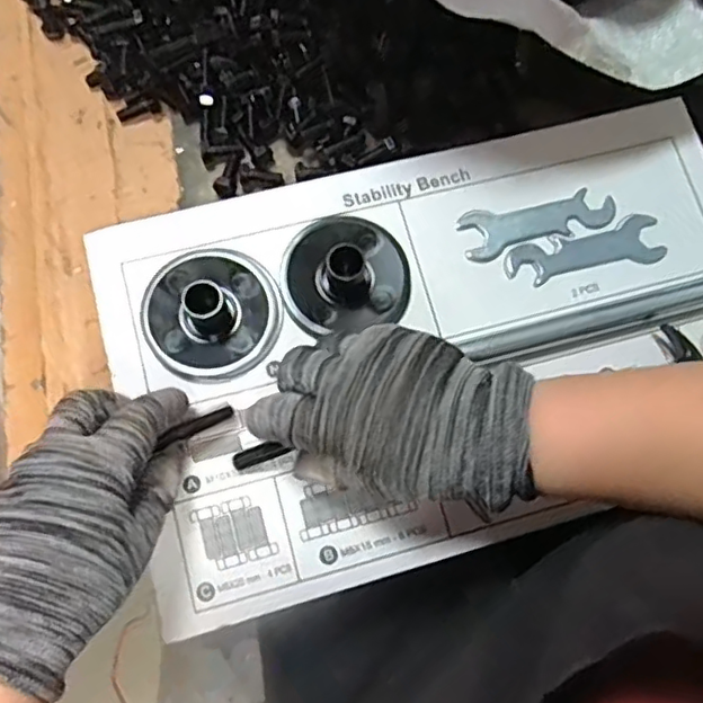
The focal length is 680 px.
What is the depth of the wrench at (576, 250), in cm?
39.4
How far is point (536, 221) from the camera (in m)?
0.393
